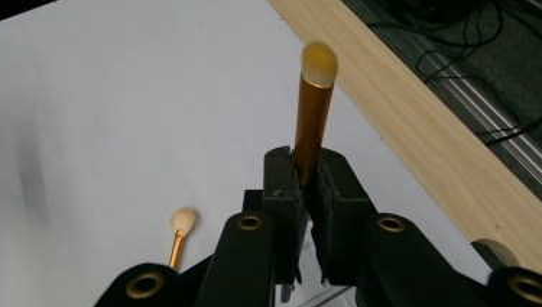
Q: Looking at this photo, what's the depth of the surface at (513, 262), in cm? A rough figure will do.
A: 29 cm.
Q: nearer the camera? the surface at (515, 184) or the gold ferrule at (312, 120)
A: The gold ferrule at (312, 120).
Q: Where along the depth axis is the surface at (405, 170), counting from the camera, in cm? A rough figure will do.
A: 31 cm.
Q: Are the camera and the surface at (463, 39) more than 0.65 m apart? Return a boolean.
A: True
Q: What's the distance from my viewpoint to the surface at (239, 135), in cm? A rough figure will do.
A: 32 cm.
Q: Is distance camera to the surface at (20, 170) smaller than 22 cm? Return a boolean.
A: False
